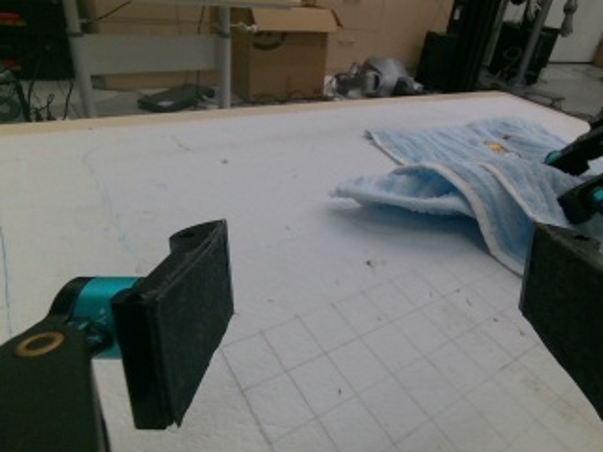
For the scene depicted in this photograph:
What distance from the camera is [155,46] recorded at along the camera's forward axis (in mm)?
1759

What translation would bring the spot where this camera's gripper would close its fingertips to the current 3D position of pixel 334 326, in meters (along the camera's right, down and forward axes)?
(-0.003, 0.041, 0.085)

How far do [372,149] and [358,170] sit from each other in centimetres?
5.3

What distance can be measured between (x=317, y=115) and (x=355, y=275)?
267 mm

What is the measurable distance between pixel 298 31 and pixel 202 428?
243.8cm

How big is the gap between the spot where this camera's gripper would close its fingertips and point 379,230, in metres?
0.161

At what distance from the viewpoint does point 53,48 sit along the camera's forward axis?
2.155 metres

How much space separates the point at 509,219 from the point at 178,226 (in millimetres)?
210

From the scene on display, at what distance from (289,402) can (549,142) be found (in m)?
0.443

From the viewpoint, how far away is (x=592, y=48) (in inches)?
144.75

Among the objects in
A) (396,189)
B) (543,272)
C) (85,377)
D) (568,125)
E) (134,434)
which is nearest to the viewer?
(85,377)

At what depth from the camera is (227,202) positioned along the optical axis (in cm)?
28.3

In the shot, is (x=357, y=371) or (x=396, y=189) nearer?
(x=357, y=371)

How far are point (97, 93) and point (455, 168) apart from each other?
248.2 cm

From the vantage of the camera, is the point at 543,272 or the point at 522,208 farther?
the point at 522,208

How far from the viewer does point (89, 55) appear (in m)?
1.655

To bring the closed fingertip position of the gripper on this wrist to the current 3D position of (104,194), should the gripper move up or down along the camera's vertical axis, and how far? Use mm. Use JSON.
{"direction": "up", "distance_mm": 28}

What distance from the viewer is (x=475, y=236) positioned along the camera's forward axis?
0.274 metres

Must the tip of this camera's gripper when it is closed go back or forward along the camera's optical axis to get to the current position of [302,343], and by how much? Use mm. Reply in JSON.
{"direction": "forward", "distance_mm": 75}

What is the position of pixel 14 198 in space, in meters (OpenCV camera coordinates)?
(-0.175, -0.017, 0.266)

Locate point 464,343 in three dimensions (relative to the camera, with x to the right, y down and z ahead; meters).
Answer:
(0.080, 0.057, 0.193)

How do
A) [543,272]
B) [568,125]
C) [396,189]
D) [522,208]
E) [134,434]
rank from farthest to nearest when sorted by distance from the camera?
[568,125]
[396,189]
[522,208]
[134,434]
[543,272]

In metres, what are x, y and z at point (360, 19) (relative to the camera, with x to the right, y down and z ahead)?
(0.406, -1.399, 2.736)

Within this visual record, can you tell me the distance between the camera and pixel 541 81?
11.275ft

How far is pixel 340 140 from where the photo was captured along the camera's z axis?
39.5 centimetres

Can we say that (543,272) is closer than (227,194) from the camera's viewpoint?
Yes

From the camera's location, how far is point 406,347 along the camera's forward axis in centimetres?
18.9
